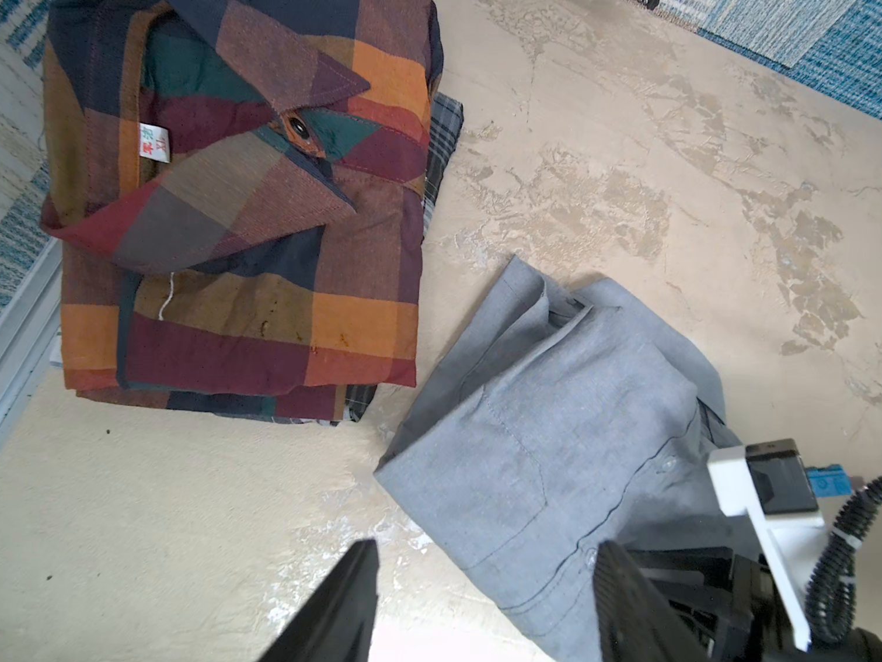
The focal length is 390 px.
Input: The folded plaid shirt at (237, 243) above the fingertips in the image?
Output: Yes.
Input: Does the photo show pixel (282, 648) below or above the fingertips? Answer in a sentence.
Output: In the photo, pixel (282, 648) is below the fingertips.
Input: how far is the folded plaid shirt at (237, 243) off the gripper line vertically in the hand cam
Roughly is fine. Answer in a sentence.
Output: The gripper's vertical error to the folded plaid shirt at (237, 243), expressed in its own frame, is 0.03 metres up.
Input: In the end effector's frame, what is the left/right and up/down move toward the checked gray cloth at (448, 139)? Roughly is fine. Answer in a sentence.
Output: To aim the arm at the checked gray cloth at (448, 139), jog it 0.03 metres left and 0.08 metres up.
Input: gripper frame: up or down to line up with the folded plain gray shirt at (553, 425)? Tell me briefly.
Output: Go down.
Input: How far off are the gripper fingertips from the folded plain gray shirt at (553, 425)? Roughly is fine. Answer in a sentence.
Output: The Euclidean distance from the gripper fingertips to the folded plain gray shirt at (553, 425) is 0.20 metres.
